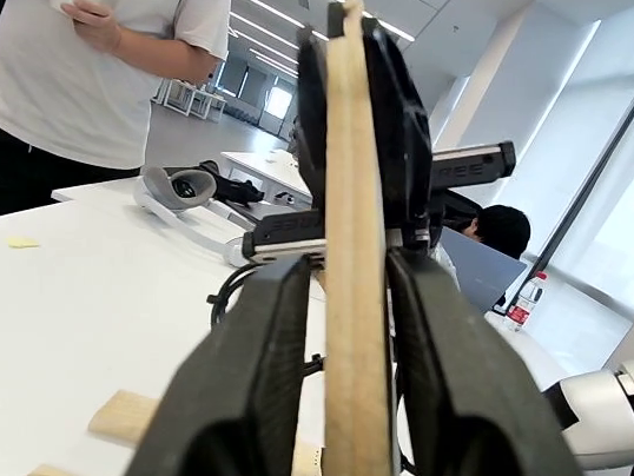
So is pixel (129, 227) further from the camera than 2000 mm, would you say? Yes or no? no
How far off is the crossbar near (356, 334) from whoever took this picture? 73 mm
How far apart are the crossbar near (356, 334) and pixel (77, 60) in real space, point to point? 1050 mm
depth check: pixel (487, 324) beyond pixel (199, 44)? Yes or no? no
How far away does pixel (85, 189) sit from the point where this was shot? 836 mm
